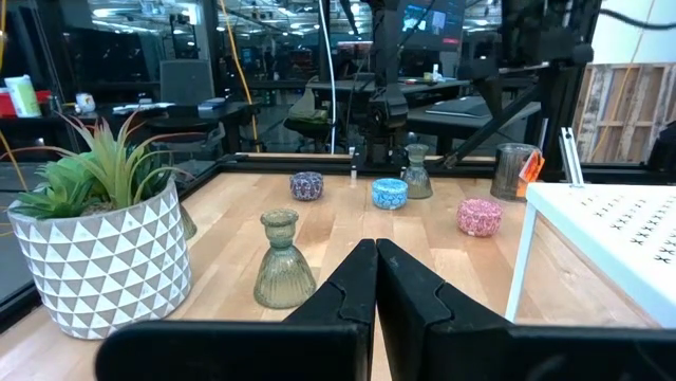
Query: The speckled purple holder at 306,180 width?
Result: 0.058 m wide.
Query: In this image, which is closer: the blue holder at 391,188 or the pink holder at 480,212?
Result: The pink holder is nearer.
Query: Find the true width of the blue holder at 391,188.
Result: It's about 0.060 m across.
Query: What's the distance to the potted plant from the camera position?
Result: Looks like 0.281 m.
